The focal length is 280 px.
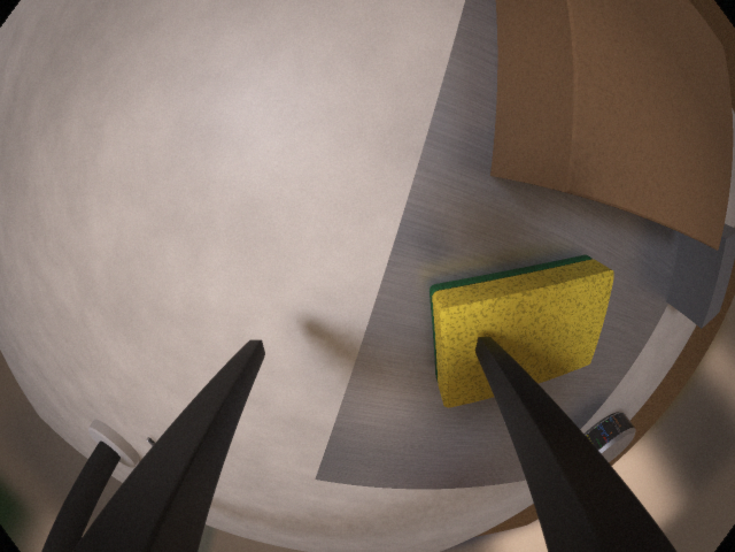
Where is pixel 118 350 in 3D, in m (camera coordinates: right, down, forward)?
(-0.200, 0.060, 0.152)

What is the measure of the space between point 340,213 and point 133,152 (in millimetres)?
119

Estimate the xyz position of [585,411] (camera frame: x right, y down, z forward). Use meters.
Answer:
(0.208, 0.129, 0.183)

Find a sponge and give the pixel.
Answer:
(521, 320)

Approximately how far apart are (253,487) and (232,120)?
0.345m

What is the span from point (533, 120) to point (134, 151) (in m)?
0.180

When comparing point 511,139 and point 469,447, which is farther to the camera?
point 469,447

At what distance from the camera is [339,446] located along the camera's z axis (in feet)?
0.603

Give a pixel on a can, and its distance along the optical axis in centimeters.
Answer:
[611,435], 17.2 centimeters

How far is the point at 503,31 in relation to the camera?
0.073m

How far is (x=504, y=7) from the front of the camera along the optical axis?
66 millimetres

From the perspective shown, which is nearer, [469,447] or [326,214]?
[326,214]

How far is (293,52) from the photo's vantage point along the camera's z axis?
0.086 metres

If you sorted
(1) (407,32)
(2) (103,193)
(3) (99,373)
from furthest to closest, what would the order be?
(3) (99,373)
(2) (103,193)
(1) (407,32)

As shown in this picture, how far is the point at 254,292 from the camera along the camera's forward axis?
0.427ft

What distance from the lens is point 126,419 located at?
19.7 cm

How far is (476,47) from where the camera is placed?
3.28 inches

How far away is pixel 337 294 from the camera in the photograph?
0.130m

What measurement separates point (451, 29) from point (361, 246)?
0.108 meters
